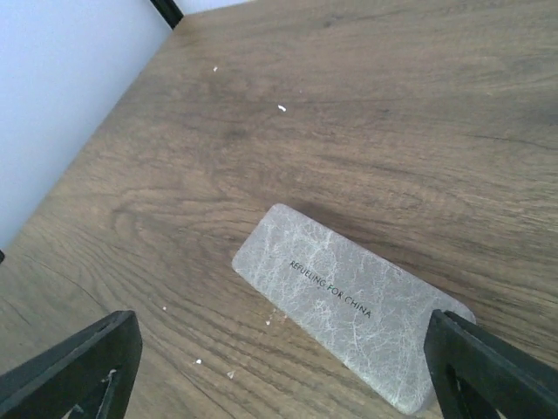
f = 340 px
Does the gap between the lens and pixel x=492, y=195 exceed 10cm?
Yes.
